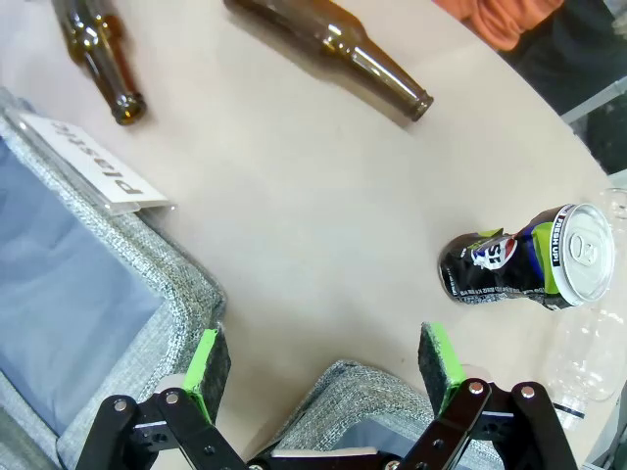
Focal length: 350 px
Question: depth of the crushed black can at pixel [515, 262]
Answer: 19.2 centimetres

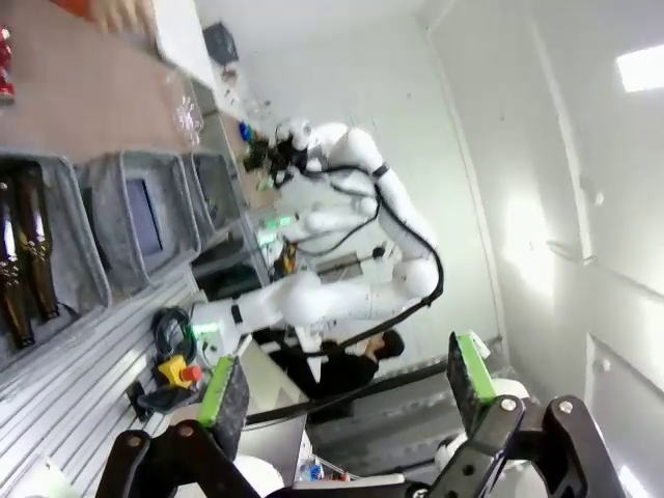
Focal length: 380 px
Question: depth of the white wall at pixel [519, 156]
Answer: 249.8 centimetres

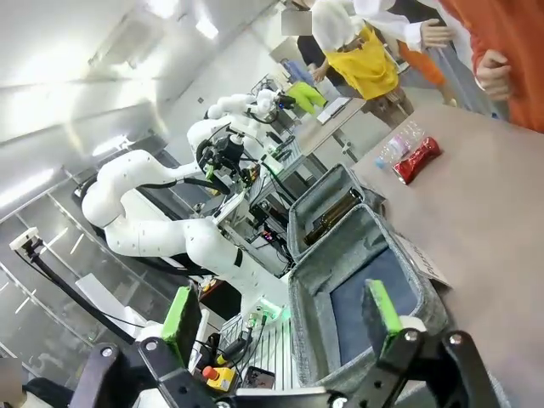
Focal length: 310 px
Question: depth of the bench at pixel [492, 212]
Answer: 42.3 centimetres

